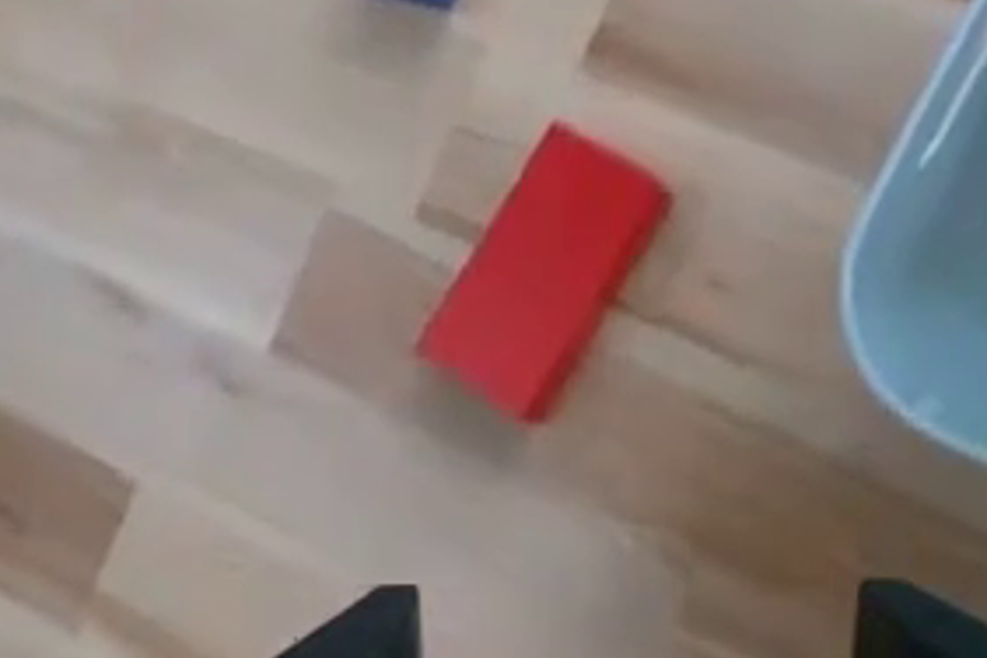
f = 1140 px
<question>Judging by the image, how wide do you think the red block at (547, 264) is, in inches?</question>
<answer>1.3 inches.</answer>
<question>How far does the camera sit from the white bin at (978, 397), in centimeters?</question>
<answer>24.4 centimeters.</answer>
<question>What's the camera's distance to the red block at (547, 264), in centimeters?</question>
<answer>25.0 centimeters.</answer>
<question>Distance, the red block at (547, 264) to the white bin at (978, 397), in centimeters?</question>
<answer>9.7 centimeters.</answer>
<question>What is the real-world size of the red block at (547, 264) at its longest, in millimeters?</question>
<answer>61 millimeters.</answer>
